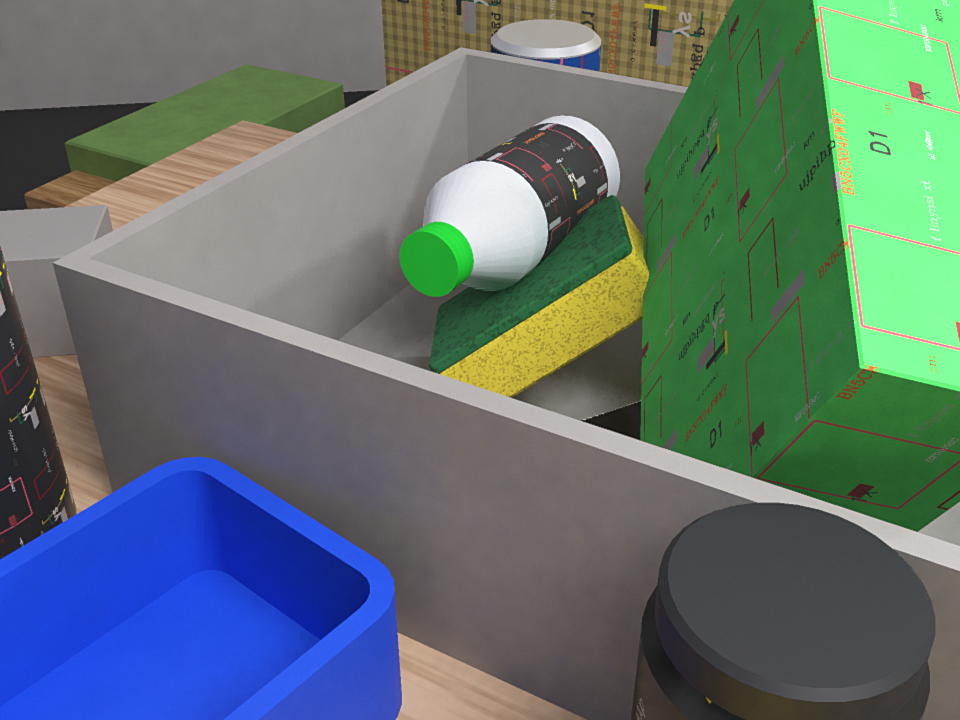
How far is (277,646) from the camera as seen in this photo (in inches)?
15.60

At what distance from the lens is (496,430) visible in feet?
1.064

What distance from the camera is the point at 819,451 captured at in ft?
0.969

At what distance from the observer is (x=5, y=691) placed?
37.4 centimetres

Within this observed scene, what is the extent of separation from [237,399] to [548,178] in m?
0.188

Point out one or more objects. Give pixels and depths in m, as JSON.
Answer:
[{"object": "bottle", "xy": [509, 207], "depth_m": 0.467}]

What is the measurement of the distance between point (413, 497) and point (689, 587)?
0.133m

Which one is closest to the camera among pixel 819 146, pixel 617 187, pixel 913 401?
pixel 913 401

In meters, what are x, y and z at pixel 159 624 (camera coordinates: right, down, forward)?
(-0.123, 0.101, 0.406)

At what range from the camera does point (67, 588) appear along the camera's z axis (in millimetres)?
379

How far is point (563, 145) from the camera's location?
515 millimetres

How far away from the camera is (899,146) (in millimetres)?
313

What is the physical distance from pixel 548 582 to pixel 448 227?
173mm

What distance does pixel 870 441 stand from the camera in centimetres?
28.9

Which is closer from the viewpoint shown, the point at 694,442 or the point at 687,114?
the point at 694,442

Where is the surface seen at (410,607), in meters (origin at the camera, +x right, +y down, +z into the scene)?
(-0.026, 0.092, 0.393)

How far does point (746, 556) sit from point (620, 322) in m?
0.225

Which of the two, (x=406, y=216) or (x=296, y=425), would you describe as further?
(x=406, y=216)
